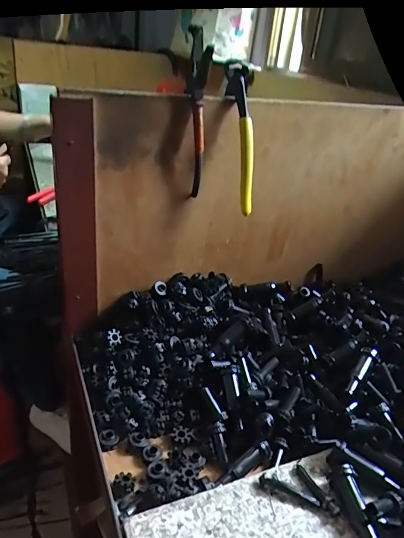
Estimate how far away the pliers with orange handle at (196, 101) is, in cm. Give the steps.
Edge pixels: (201, 26), (195, 197)
Physical span ≈ 17.1 cm
Span in the image = √((201 − 195)² + (197 − 26)²) = 171 px
Focal length ≈ 430 px
Distance = focal length × physical span ÷ span in the image = 430 × 17.1 ÷ 171 = 43.0 cm
